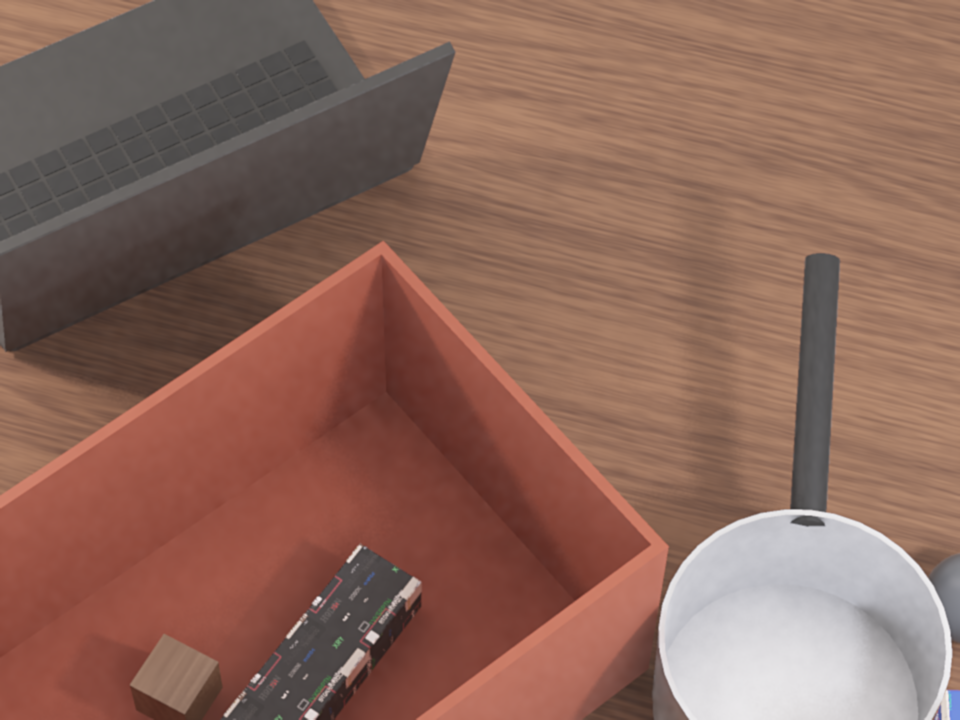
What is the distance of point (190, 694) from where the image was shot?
1.621 metres

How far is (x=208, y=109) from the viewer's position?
1.869 meters

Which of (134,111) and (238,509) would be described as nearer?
(238,509)

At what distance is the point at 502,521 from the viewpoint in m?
1.724

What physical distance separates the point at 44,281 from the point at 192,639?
23.9 centimetres

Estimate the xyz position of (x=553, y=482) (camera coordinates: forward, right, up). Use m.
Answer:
(1.606, 0.043, -0.072)

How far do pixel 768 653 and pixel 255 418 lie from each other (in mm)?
347

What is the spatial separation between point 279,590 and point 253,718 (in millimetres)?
108

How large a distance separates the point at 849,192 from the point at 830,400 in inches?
9.72

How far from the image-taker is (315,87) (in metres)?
1.879

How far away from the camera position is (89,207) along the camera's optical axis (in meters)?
1.613

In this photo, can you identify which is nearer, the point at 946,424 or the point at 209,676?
the point at 209,676

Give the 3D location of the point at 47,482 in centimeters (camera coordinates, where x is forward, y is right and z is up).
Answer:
(155.3, -24.6, -7.0)

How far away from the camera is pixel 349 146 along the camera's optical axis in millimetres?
1743

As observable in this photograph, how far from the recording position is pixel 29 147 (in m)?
1.852

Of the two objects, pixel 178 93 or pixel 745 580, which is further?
pixel 178 93

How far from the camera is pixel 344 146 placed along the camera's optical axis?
1.737 metres
